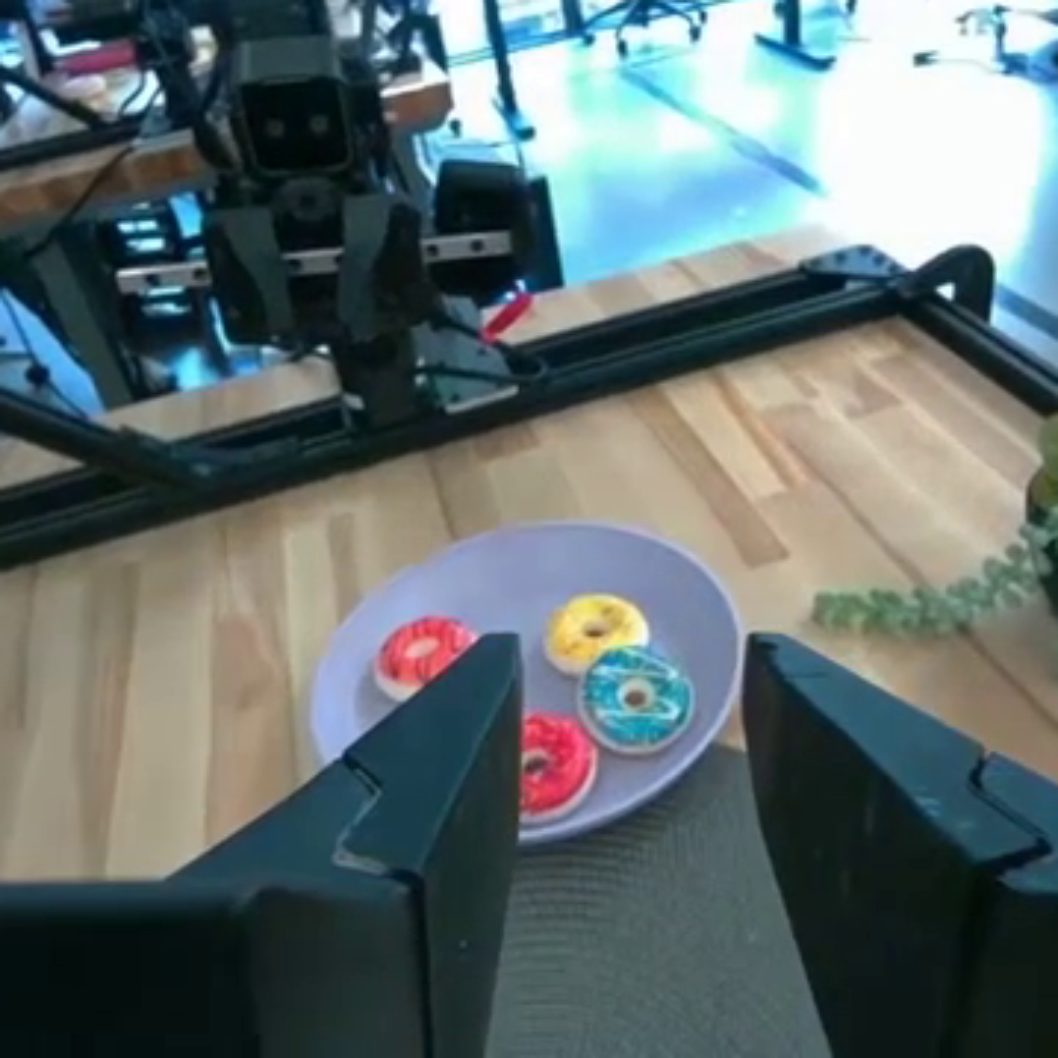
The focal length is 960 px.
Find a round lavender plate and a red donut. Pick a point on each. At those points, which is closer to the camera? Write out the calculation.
Round lavender plate: at (496, 582), depth ≈ 50.1 cm
Red donut: at (555, 744), depth ≈ 39.5 cm
Depths: 39.5 < 50.1
Closer: red donut
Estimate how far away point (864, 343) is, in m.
0.656
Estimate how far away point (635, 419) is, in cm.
62.9
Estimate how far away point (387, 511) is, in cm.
59.2
